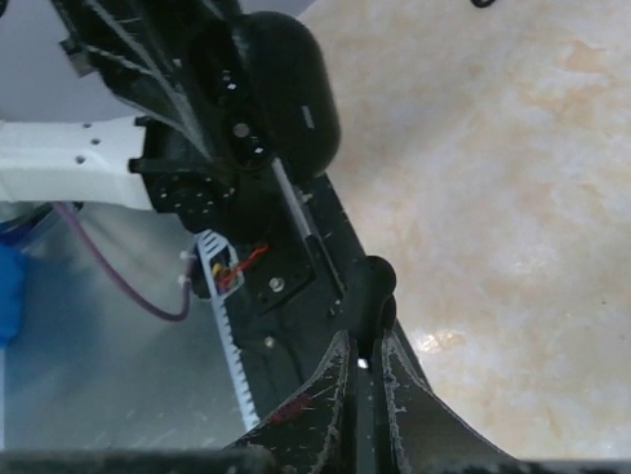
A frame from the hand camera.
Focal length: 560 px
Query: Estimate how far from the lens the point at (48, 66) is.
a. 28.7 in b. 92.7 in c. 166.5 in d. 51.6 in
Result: a.
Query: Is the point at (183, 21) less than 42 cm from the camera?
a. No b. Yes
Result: b.
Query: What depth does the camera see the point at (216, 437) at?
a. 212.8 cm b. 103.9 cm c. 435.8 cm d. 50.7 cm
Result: d.
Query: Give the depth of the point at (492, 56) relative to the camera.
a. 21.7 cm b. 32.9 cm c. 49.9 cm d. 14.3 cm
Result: c.
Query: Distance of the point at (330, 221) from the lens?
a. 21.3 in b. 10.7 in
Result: a.
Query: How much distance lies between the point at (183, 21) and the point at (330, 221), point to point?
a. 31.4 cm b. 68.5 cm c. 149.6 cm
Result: a.
